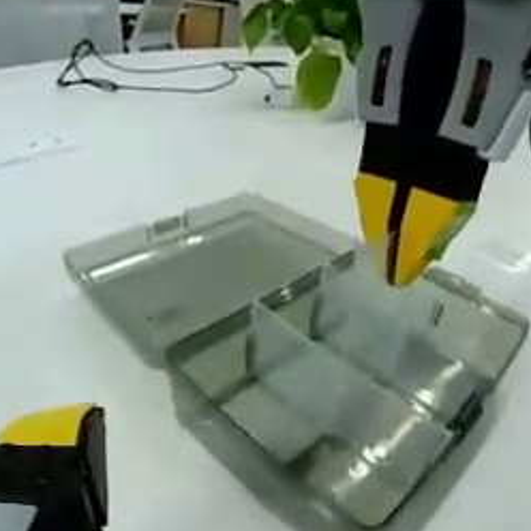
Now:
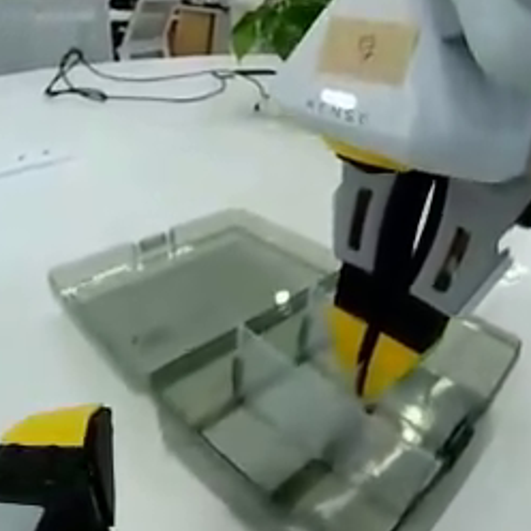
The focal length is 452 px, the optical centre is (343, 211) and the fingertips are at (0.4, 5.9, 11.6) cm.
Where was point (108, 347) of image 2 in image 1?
[123, 325]
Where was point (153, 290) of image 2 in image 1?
[166, 272]
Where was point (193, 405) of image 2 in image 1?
[209, 380]
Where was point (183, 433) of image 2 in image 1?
[197, 407]
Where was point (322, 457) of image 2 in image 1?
[334, 432]
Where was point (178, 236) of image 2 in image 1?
[192, 220]
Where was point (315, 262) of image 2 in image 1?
[328, 244]
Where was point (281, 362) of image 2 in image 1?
[295, 338]
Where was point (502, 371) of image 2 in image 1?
[510, 350]
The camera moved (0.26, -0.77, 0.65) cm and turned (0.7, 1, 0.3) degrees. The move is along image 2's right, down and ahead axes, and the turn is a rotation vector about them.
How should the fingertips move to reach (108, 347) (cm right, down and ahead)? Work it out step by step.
Match in image 1: (123, 325)
Lens distortion: too large to triangulate
Depth ~ 19.6 cm
Right of the camera ~ -11.7 cm
Down from the camera ~ 6.8 cm
From the fingertips = (right, down, depth) - fingertips = (-11.7, 6.8, 19.6) - (0.4, 5.9, 11.6) = (-12.1, 0.9, 8.0) cm
Is that point where the fingertips would close? no
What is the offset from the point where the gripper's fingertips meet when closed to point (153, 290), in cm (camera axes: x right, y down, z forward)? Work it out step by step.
Match in image 1: (166, 272)
Lens distortion: too large to triangulate
Depth ~ 25.1 cm
Right of the camera ~ -11.4 cm
Down from the camera ~ 4.7 cm
From the fingertips = (right, down, depth) - fingertips = (-11.4, 4.7, 25.1) - (0.4, 5.9, 11.6) = (-11.8, -1.2, 13.5) cm
Is that point where the fingertips would close? no
